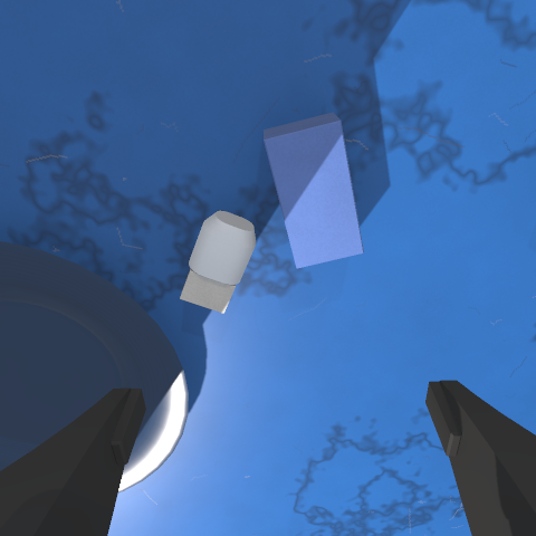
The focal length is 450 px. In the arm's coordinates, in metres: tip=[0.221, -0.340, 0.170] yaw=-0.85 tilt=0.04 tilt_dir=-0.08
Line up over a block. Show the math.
Block: pixel (315, 189)
Going straight down, the gripper lands at: (275, 237)
Offset right in the image ≈ 0.015 m
Offset up in the image ≈ 0.027 m
Image right, in the arm's axes = (cos(yaw), sin(yaw)) = (cos(-0.85), sin(-0.85)) = (0.660, -0.751)
Image up, in the arm's axes = (-sin(yaw), cos(yaw)) = (0.751, 0.660)
Move = offset right · image right + offset up · image up = 0.015 · (0.660, -0.751) + 0.027 · (0.751, 0.660) = (0.030, 0.007) m
Goal = tip + move = (0.221, -0.340) + (0.030, 0.007) = (0.251, -0.333) m
Distance to move = √(0.030² + 0.007²) = 0.031 m
Already lined up (within 0.02 m)? 0.031 ≥ 0.02, so no
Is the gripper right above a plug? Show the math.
Plug: pixel (219, 260)
Going straight down, the gripper lands at: (275, 237)
Offset right in the image ≈ -0.023 m
Offset up in the image ≈ -0.002 m
Image right, in the arm's axes = (cos(yaw), sin(yaw)) = (cos(-0.85), sin(-0.85)) = (0.660, -0.751)
Image up, in the arm's axes = (-sin(yaw), cos(yaw)) = (0.751, 0.660)
Move = offset right · image right + offset up · image up = -0.023 · (0.660, -0.751) + (-0.002) · (0.751, 0.660) = (-0.017, 0.016) m
Goal = tip + move = (0.221, -0.340) + (-0.017, 0.016) = (0.204, -0.324) m
Distance to move = √((-0.017)² + 0.016²) = 0.023 m
Lined up (within 0.02 m)? 0.023 ≥ 0.02, so no
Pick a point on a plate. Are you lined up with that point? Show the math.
Plate: pixel (37, 360)
Going straight down, the gripper lands at: (275, 237)
Offset right in the image ≈ -0.117 m
Offset up in the image ≈ -0.059 m
Image right, in the arm's axes = (cos(yaw), sin(yaw)) = (cos(-0.85), sin(-0.85)) = (0.660, -0.751)
Image up, in the arm's axes = (-sin(yaw), cos(yaw)) = (0.751, 0.660)
Move = offset right · image right + offset up · image up = -0.117 · (0.660, -0.751) + (-0.059) · (0.751, 0.660) = (-0.122, 0.049) m
Goal = tip + move = (0.221, -0.340) + (-0.122, 0.049) = (0.099, -0.291) m
Distance to move = √((-0.122)² + 0.049²) = 0.131 m
Lined up (within 0.02 m)? 0.131 ≥ 0.02, so no
